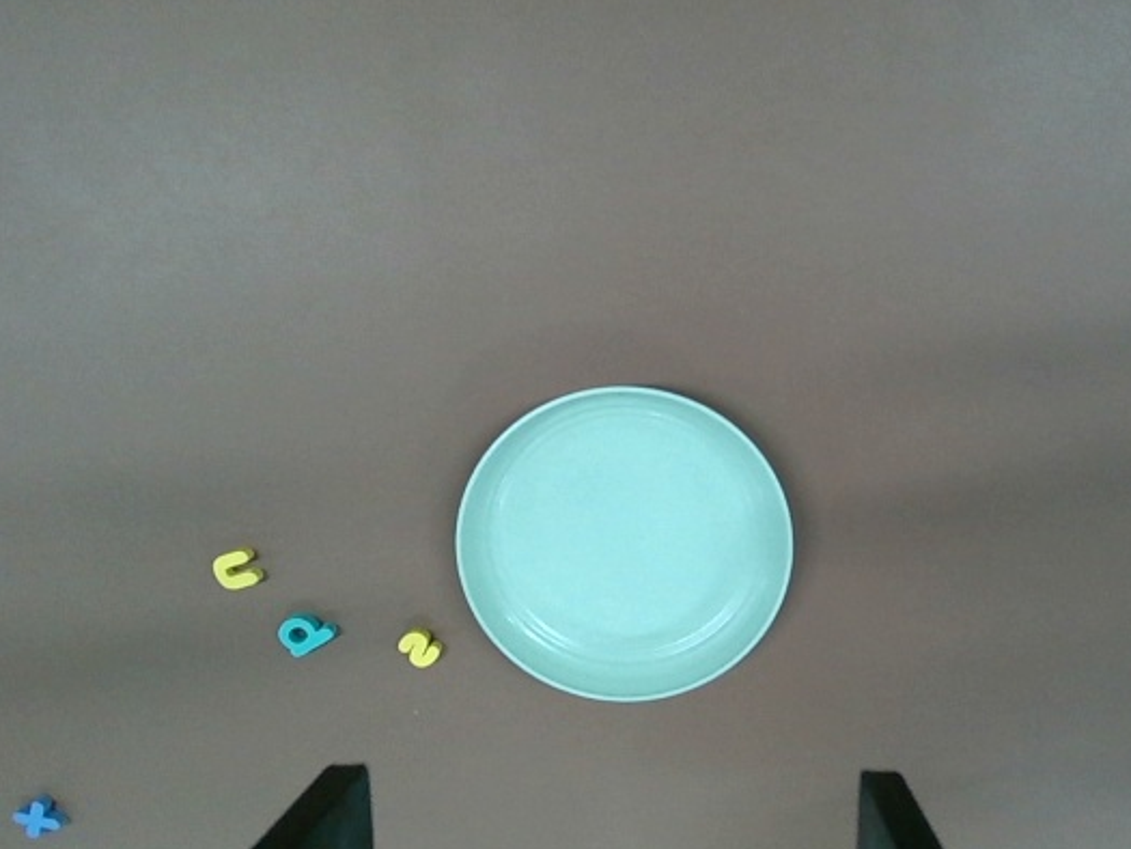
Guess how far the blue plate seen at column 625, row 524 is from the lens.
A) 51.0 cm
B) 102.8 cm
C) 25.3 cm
A) 51.0 cm

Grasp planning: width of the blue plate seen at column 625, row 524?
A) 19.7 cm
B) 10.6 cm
A) 19.7 cm

